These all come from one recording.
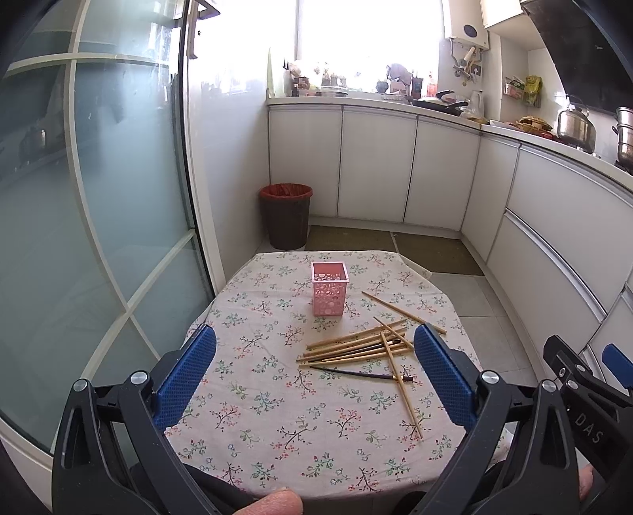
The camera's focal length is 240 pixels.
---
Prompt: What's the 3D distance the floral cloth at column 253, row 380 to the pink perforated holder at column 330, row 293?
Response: Approx. 9.4 in.

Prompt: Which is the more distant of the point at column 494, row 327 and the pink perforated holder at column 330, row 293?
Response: The point at column 494, row 327.

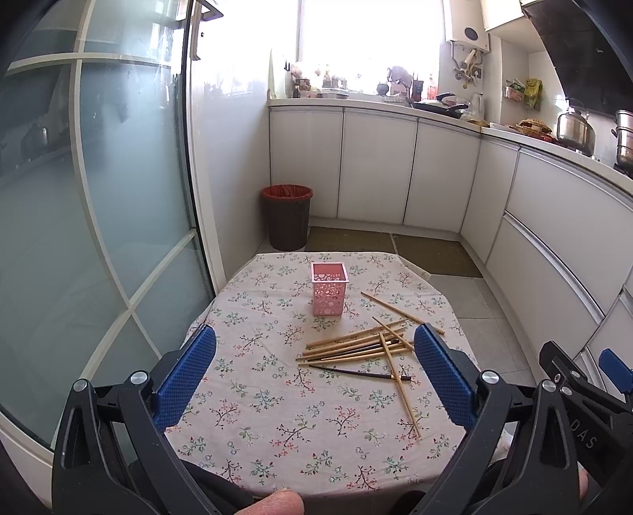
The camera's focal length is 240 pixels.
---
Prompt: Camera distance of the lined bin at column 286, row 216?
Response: Approx. 46.1 in.

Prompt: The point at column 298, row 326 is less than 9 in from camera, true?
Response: Nope.

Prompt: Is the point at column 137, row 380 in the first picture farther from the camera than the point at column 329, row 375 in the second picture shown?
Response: Nope.

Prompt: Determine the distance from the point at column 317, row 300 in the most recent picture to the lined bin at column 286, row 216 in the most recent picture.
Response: Approx. 28.7 in.

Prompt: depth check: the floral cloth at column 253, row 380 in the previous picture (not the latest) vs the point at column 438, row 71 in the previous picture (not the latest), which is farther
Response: The point at column 438, row 71 in the previous picture (not the latest).

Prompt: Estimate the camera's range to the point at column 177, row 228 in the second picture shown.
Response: Approx. 17.6 in.

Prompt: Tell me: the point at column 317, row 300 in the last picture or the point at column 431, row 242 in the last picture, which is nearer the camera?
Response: The point at column 317, row 300 in the last picture.

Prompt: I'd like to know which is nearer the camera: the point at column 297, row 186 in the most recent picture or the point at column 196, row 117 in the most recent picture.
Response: The point at column 196, row 117 in the most recent picture.

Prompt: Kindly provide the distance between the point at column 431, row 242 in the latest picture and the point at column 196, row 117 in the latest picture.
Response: Approx. 55.8 in.

